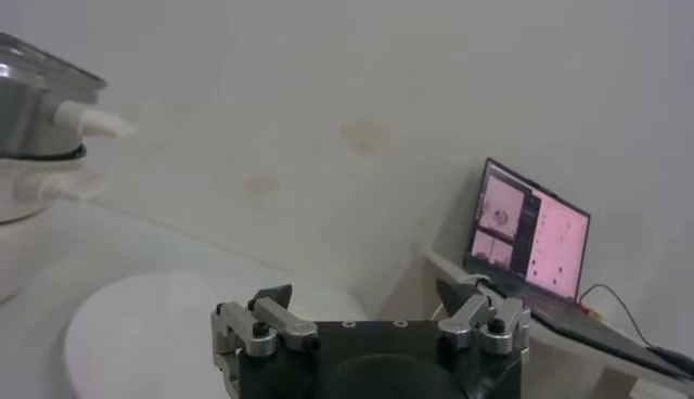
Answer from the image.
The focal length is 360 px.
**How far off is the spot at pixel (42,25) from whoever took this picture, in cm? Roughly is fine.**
about 57 cm

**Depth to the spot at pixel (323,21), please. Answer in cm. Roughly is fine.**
about 70 cm

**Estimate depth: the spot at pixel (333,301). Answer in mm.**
about 714 mm

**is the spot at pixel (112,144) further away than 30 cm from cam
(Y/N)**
Y

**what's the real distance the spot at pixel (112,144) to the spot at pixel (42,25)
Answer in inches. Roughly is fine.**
about 8 in

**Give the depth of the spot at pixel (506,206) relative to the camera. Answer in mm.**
about 838 mm

